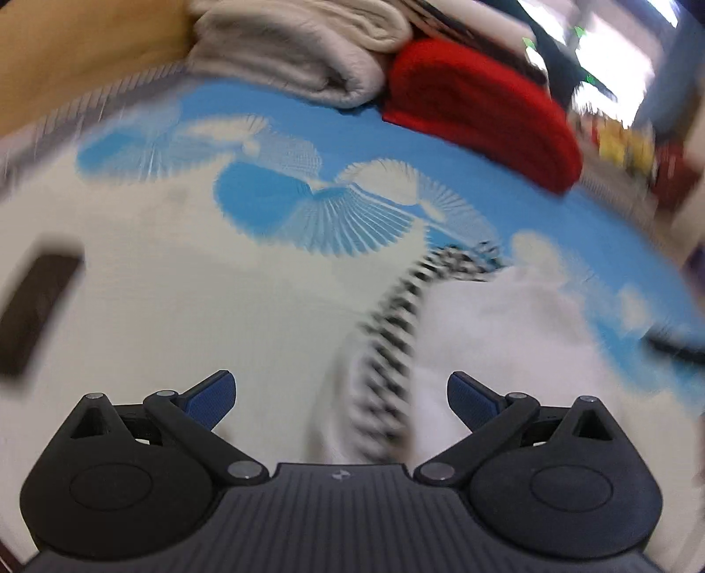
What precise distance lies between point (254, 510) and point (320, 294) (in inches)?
10.24

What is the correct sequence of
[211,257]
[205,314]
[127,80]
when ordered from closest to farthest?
[205,314] → [211,257] → [127,80]

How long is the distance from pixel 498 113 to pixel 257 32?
0.604m

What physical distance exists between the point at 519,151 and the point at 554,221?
0.211 m

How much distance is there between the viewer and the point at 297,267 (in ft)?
1.050

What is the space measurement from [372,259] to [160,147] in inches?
14.53

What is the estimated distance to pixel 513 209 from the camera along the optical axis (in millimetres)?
565

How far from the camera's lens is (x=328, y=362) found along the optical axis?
10.26 inches

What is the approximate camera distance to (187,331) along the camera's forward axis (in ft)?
0.809

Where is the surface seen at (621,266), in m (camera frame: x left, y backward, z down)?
(-0.671, -0.581, -0.070)

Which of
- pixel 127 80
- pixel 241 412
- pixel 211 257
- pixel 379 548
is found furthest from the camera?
pixel 127 80

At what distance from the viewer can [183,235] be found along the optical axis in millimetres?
312

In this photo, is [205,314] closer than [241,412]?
No

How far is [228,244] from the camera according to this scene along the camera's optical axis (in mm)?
318

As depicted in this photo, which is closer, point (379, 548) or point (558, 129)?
point (379, 548)

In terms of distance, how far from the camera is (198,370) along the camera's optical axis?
8.97 inches

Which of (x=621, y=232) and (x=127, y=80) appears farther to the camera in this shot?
(x=621, y=232)

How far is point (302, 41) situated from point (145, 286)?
0.651m

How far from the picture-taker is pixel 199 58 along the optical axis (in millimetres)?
655

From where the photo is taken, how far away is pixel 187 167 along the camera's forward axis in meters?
0.393

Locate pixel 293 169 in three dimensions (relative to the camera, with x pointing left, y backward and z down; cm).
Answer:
(7.1, -44.5, -18.0)

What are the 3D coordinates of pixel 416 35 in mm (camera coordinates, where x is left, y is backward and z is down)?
(-186, -630, -657)

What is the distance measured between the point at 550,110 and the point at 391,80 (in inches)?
15.25
